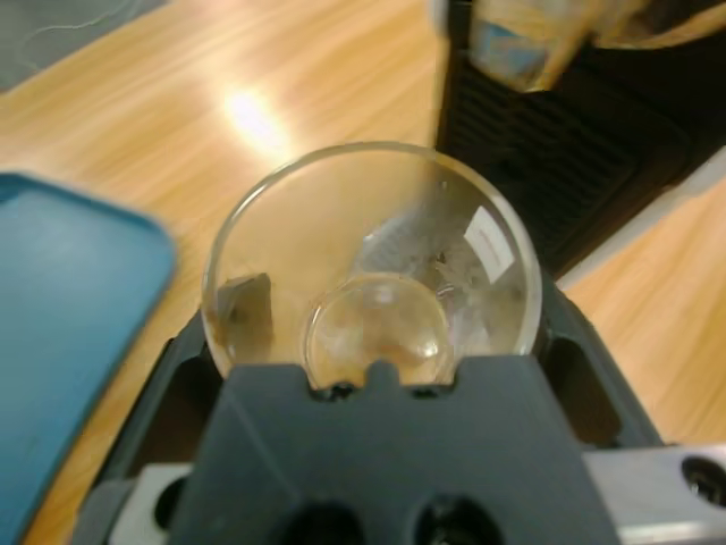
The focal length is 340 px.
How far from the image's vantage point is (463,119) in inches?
5.17

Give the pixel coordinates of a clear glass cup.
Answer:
[369,267]

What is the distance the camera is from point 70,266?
20.6cm

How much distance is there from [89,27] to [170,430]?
2190 mm

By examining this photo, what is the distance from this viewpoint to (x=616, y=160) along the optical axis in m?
0.10

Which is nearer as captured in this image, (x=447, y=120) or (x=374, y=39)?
(x=447, y=120)

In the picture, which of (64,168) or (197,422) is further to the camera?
(64,168)

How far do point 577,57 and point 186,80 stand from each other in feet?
0.96

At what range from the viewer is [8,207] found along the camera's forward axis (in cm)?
22.1

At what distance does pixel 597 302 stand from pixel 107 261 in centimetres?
30.0

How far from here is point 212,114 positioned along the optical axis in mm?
253

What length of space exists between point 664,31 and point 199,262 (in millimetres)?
223

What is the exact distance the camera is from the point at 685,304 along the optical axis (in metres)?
0.20

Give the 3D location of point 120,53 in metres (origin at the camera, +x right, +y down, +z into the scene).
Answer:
(-0.212, -0.204, 0.278)

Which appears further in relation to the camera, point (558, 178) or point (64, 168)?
point (64, 168)

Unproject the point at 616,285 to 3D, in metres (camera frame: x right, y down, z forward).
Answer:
(0.150, -0.005, 0.205)

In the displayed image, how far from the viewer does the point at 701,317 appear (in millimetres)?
198

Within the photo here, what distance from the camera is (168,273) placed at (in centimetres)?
19.8
